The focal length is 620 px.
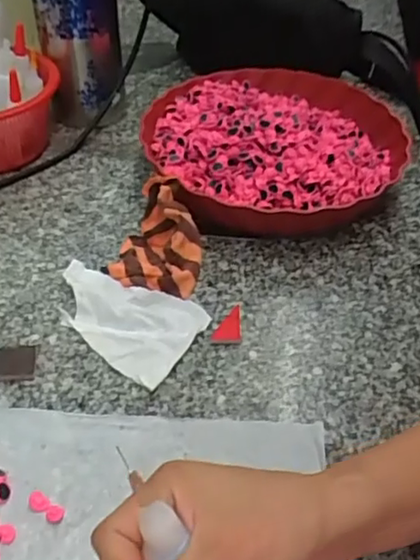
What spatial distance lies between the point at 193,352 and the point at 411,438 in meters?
0.18

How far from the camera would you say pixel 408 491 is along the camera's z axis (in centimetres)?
29.3

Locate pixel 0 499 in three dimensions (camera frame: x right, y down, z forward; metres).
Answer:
(-0.124, 0.130, 0.364)

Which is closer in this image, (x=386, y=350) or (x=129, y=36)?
(x=386, y=350)

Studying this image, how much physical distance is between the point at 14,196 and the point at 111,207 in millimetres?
92

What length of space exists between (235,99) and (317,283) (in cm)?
22.7

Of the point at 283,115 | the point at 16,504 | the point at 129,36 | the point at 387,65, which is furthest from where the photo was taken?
the point at 129,36

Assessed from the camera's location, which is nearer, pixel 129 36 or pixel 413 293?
pixel 413 293

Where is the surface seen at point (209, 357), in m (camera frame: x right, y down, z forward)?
(0.000, 0.057, 0.454)

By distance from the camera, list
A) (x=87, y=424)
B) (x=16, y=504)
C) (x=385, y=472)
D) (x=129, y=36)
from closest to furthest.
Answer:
(x=385, y=472) < (x=16, y=504) < (x=87, y=424) < (x=129, y=36)

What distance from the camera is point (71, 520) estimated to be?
357mm

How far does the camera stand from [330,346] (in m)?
0.46

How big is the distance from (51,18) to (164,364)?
14.61 inches

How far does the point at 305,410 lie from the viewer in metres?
0.42

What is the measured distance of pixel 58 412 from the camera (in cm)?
41.3

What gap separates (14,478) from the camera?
37.5 centimetres

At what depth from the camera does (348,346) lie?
0.46 meters

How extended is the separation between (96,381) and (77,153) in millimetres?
294

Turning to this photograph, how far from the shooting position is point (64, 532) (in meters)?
0.35

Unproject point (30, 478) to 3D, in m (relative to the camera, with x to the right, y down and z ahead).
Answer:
(-0.110, 0.121, 0.375)

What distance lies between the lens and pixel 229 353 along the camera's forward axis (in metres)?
0.46

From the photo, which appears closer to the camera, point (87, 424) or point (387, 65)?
point (87, 424)
